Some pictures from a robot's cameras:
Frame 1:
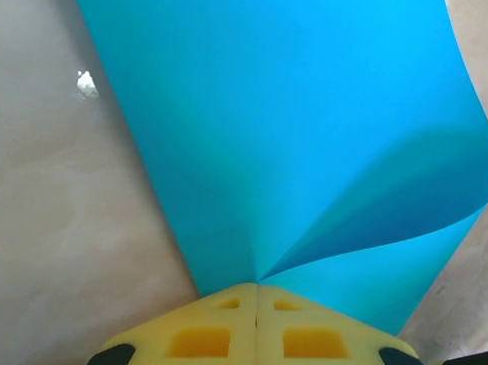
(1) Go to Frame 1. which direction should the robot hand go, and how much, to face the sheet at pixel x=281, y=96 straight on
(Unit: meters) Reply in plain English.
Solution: 0.01m to the right and 0.05m up in the end effector's frame.
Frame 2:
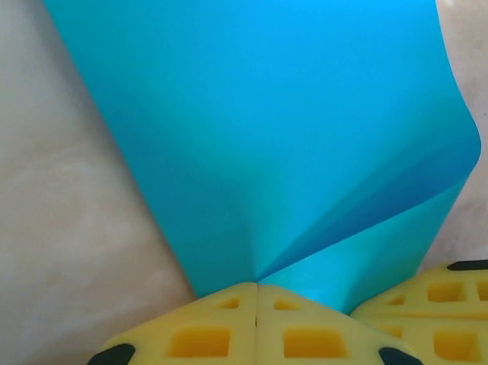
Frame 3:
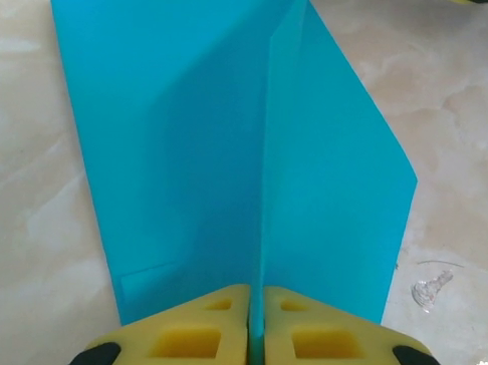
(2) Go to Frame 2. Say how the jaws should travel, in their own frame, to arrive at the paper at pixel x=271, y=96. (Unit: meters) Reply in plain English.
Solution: It needs 0.00m to the right, 0.05m up and 0.01m forward.
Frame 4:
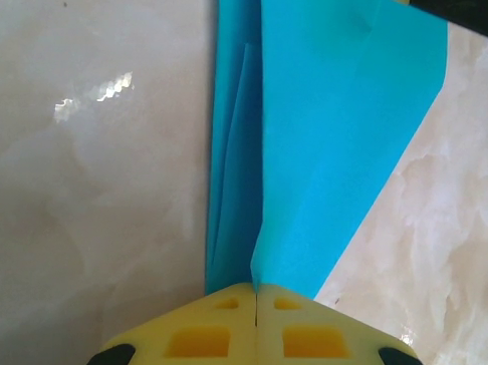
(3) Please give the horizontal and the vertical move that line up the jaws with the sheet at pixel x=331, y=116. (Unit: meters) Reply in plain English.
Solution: I'd say 0.02m to the right and 0.04m up.
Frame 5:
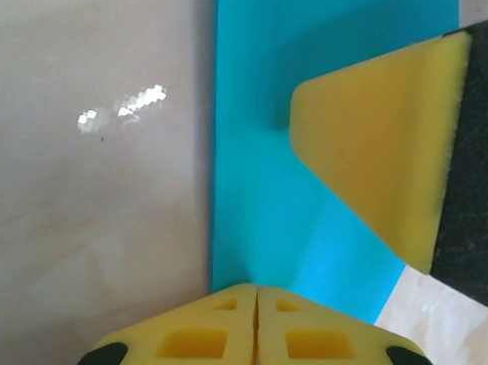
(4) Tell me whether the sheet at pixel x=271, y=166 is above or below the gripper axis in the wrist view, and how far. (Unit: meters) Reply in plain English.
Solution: Around 0.03m up, I think.
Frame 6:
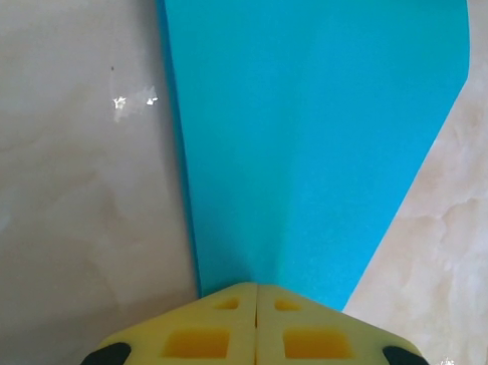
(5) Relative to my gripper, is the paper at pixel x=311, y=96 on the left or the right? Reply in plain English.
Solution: right
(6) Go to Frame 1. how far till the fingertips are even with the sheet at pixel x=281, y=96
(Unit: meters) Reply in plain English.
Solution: Approx. 0.02m.
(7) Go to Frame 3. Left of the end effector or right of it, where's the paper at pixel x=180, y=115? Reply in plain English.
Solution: Left, that's it.
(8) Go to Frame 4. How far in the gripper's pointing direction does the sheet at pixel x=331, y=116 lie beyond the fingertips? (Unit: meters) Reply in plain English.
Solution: Approx. 0.03m.
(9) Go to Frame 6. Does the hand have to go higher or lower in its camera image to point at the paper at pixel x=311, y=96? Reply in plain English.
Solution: Up in the wrist-cam view.
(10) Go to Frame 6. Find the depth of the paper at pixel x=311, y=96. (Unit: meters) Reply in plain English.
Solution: Estimated at 0.10m.
